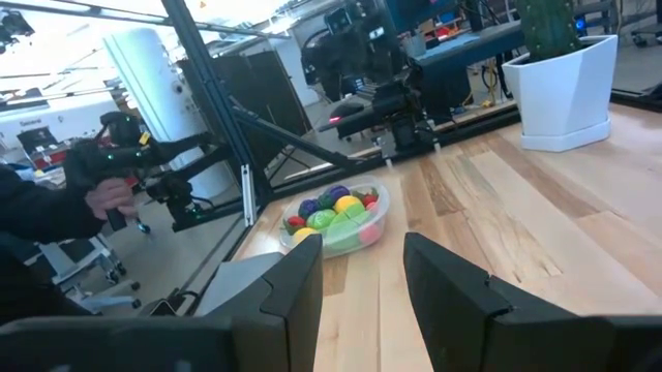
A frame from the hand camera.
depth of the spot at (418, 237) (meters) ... 0.102
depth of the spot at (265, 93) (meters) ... 4.481
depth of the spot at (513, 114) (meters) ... 0.691
